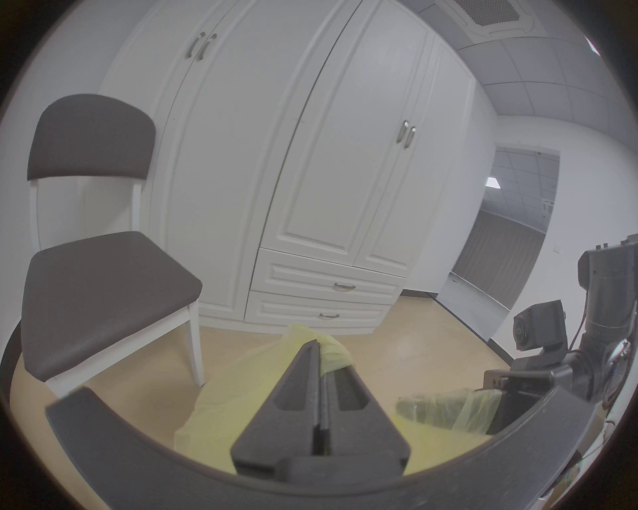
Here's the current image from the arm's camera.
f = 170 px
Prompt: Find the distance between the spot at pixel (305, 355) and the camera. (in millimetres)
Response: Close to 76 mm.

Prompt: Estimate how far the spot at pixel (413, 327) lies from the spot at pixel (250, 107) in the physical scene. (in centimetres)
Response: About 171.3 cm, straight-line.

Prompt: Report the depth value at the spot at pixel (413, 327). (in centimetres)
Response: About 128.8 cm from the camera.

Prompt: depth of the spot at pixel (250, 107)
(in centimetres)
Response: Its depth is about 39.0 cm.

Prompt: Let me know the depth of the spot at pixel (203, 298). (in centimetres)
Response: Estimated at 60.2 cm.

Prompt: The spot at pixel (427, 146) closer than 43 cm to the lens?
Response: No

